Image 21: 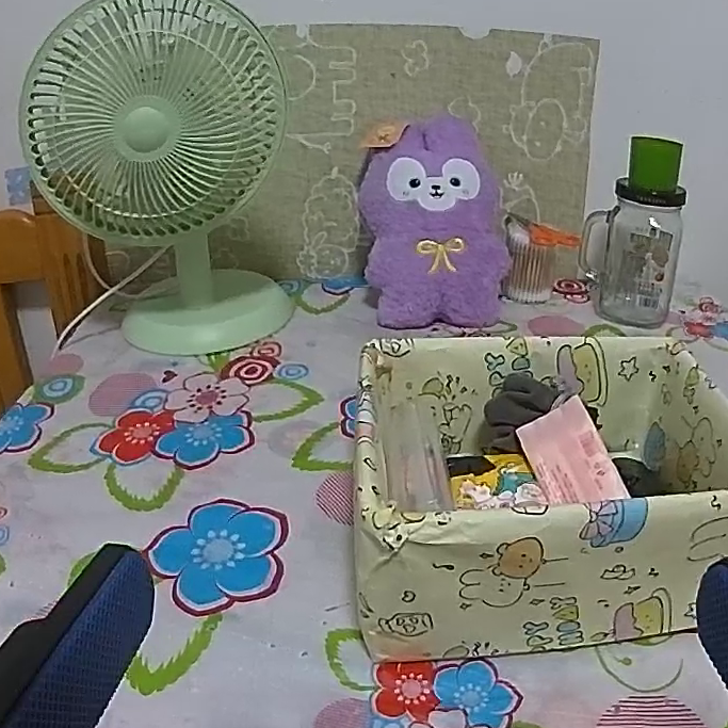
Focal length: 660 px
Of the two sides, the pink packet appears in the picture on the right.
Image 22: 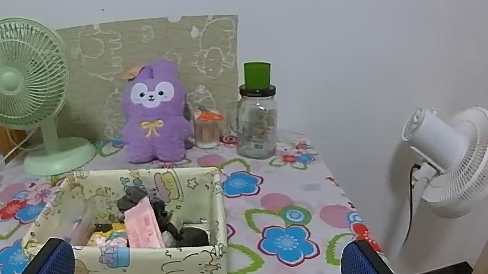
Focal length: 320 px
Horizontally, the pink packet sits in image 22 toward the left.
